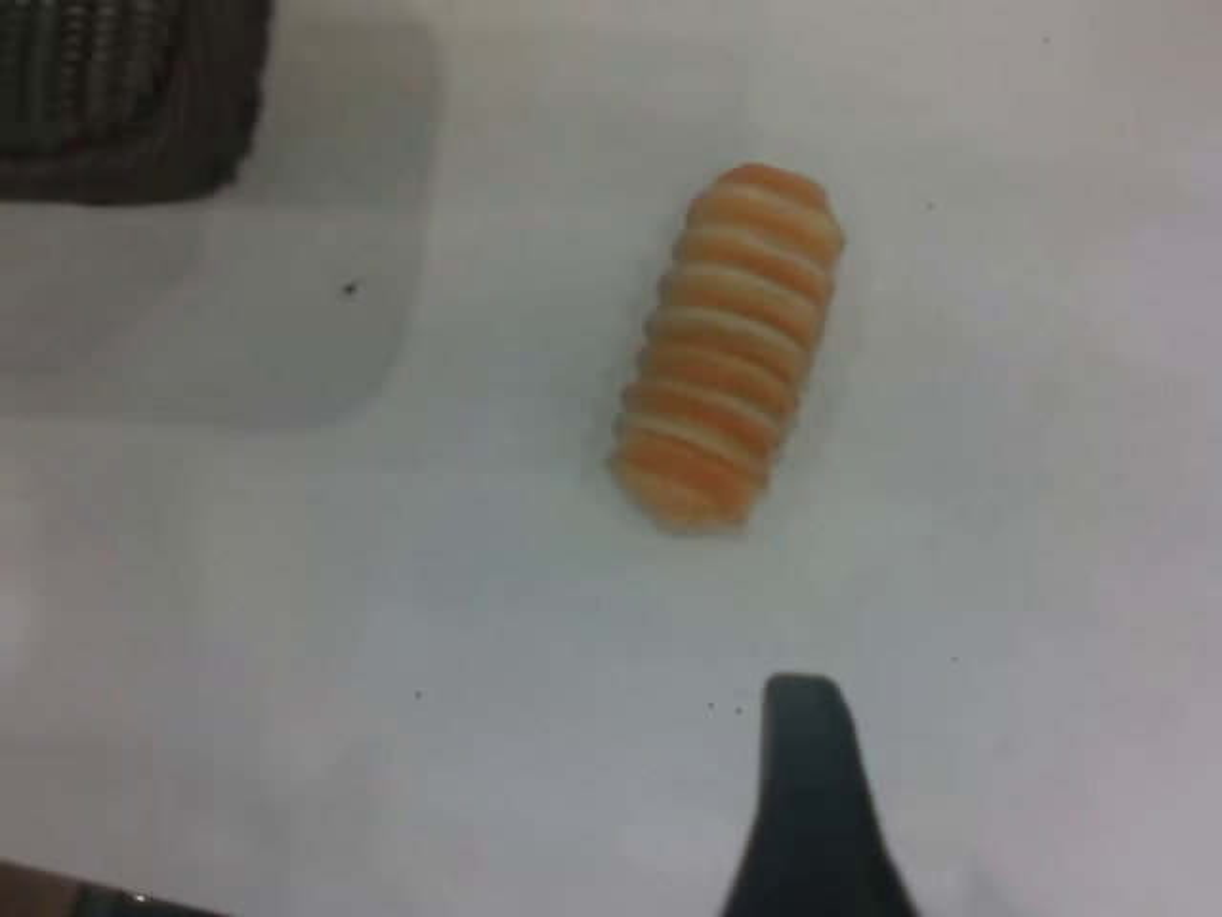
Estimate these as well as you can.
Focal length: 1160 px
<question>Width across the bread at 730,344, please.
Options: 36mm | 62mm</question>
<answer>62mm</answer>
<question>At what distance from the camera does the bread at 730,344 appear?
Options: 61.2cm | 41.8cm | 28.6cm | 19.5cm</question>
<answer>41.8cm</answer>
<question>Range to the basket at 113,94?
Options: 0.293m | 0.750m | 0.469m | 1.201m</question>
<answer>0.469m</answer>
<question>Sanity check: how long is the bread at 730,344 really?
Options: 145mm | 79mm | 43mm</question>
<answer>145mm</answer>
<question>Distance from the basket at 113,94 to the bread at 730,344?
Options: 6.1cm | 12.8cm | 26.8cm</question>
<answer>26.8cm</answer>
